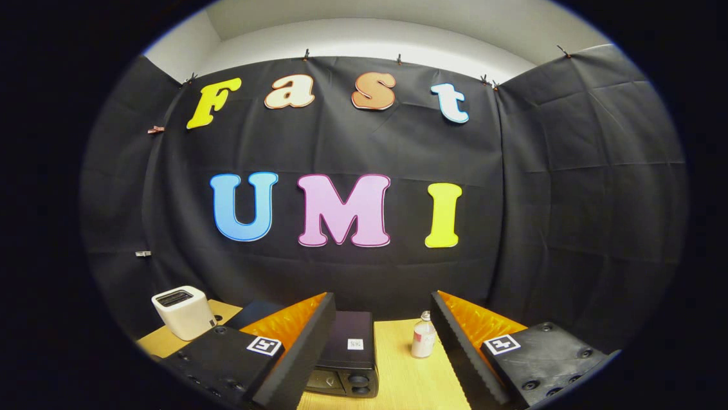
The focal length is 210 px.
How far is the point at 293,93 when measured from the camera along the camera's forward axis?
785 millimetres

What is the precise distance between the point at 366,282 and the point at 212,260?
2.280 feet

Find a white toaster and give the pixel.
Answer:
[183, 312]

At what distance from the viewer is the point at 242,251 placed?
2.449 ft

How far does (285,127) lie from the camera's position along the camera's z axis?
0.778 metres

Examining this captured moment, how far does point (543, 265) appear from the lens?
0.600m

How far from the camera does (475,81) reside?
2.836ft

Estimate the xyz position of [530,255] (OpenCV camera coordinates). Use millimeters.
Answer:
(713, 252, 677)

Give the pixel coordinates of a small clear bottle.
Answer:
(424, 336)

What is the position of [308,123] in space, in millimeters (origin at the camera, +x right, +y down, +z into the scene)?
(-234, -379, 786)

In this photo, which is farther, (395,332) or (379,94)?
(379,94)

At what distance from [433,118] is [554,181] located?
2.042ft

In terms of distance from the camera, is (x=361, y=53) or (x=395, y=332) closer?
(x=395, y=332)

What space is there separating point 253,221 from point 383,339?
2.242ft

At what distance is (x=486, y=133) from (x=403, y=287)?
35.92 inches

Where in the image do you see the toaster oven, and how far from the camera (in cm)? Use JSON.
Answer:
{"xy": [346, 354], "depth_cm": 26.8}

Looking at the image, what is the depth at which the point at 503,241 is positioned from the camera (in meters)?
0.830

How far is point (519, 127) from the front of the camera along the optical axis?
0.745 m

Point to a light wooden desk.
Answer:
(409, 387)

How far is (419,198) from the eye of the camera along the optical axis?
0.811 metres
